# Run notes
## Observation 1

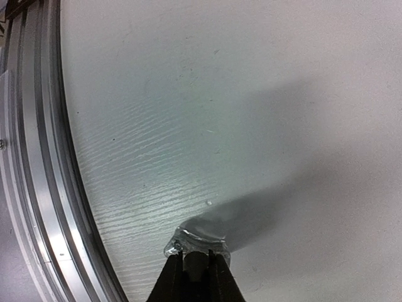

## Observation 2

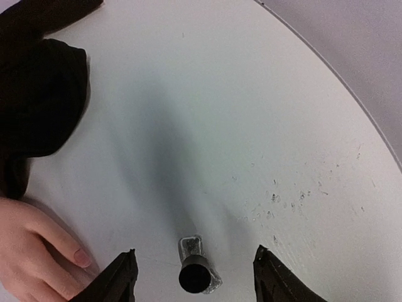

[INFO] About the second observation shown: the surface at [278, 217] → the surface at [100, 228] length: 14.3 cm.
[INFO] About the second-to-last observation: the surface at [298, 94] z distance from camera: 14.2 cm.
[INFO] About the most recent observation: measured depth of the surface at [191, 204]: 16.4 cm.
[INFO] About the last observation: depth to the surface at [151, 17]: 25.5 cm.
